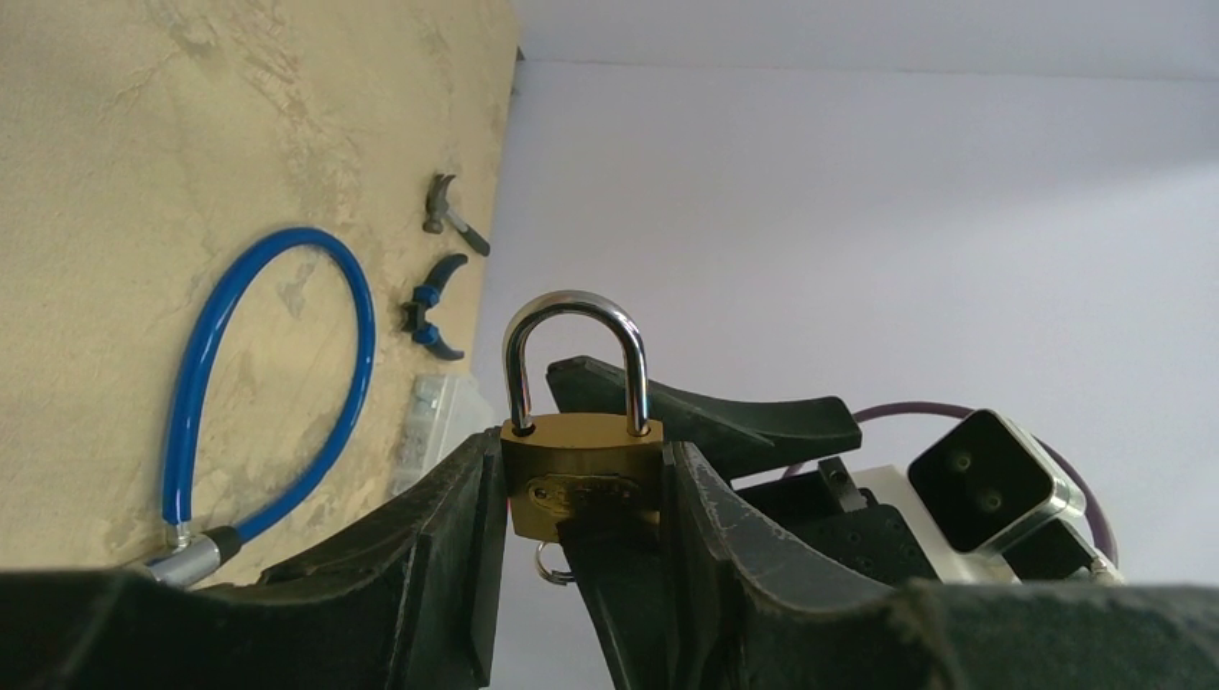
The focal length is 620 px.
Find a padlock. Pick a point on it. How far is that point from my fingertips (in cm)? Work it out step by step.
Where the fingertips would meet: at (585, 451), depth: about 14.8 cm
Padlock: at (581, 459), depth: about 13.4 cm
Ahead = object depth - fingertip depth = 13.4 - 14.8 = -1.4 cm
Right of the fingertips: about 0.0 cm
Down from the fingertips: about -0.1 cm
Total distance = sqrt(ahead^2 + right^2 + down^2) = sqrt((-1.4)^2 + 0.0^2 + (-0.1)^2) = 1.4 cm
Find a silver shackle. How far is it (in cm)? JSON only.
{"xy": [569, 301], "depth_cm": 13.4}
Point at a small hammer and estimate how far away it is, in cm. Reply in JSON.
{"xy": [442, 212], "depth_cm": 60.5}
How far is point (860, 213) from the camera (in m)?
0.79
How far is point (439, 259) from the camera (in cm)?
64.1
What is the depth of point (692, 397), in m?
0.20
